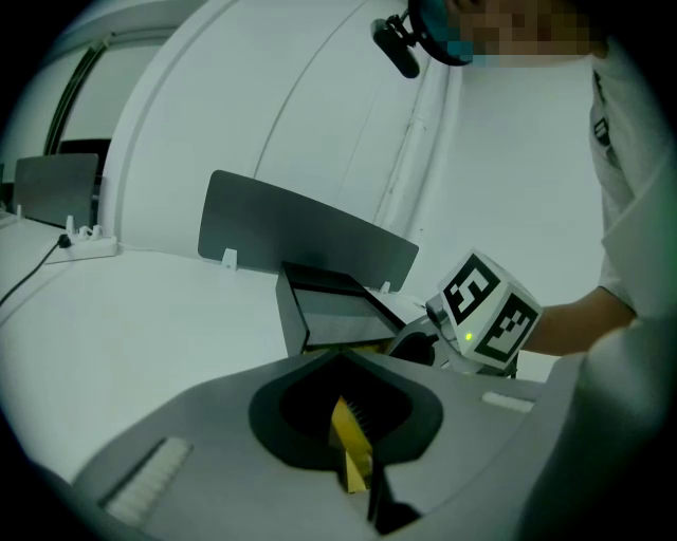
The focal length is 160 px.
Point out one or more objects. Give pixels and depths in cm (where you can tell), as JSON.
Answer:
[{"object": "grey partition", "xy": [307, 227], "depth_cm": 45.4}, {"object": "power strip", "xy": [91, 245]}]

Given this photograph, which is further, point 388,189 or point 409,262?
point 409,262

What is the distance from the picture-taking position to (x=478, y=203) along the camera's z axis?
60.9 cm

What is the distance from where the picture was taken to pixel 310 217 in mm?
444

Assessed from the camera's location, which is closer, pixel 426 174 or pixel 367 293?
pixel 367 293

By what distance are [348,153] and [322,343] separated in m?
0.640

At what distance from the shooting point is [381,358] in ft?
0.281

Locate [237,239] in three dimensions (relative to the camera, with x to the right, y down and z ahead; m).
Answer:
(-0.274, -0.082, 0.385)

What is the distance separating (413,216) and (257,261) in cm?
73.1

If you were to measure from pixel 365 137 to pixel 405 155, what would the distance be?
183 millimetres

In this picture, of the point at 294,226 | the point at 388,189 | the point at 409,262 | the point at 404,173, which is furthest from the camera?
the point at 409,262

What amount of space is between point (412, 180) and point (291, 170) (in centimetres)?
57.2

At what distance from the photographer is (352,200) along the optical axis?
614 millimetres

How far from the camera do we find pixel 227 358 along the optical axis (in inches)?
6.85

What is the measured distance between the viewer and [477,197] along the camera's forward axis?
1.998 ft

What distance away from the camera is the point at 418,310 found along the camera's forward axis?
656 millimetres

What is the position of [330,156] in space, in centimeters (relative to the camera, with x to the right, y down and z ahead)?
(-3.1, -41.2, 51.2)

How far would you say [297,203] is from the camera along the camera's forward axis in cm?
41.4
